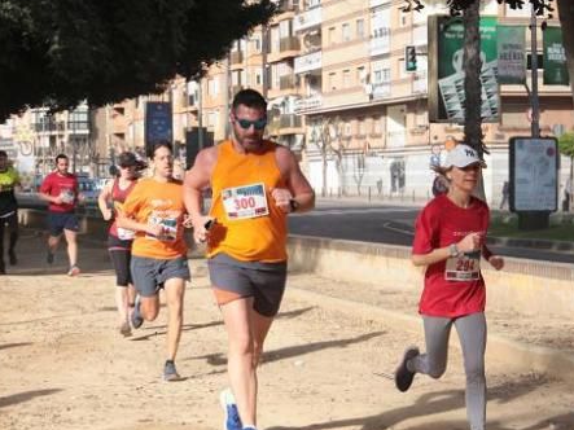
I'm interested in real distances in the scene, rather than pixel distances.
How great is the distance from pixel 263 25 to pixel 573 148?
21.3 m

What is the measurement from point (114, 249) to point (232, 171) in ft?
19.2

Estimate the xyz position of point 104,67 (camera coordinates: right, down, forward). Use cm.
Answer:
(-400, -322, 3043)

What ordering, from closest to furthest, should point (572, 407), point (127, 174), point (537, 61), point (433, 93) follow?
1. point (572, 407)
2. point (127, 174)
3. point (433, 93)
4. point (537, 61)

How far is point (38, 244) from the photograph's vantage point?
30520mm

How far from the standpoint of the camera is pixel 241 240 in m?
7.47

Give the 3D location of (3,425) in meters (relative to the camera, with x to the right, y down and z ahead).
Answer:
(-1.78, 1.32, 8.71)

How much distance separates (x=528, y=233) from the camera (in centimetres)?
3151

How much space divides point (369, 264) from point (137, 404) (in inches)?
342

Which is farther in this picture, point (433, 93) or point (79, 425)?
point (433, 93)

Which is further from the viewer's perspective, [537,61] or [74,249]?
[537,61]

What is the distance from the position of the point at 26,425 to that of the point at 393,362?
372cm

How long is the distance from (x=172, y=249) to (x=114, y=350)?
4.20 feet

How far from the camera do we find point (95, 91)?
34.4 metres

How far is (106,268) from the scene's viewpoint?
21.8 metres

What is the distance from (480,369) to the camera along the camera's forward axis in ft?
23.7

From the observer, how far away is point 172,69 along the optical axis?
35016 mm

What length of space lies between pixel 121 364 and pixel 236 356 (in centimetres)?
406

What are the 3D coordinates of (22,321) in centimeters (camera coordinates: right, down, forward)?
(-277, 112, 1454)

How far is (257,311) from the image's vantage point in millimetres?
7596

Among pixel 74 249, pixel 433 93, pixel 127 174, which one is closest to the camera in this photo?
pixel 127 174

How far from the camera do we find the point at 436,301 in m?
7.43

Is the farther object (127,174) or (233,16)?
(233,16)
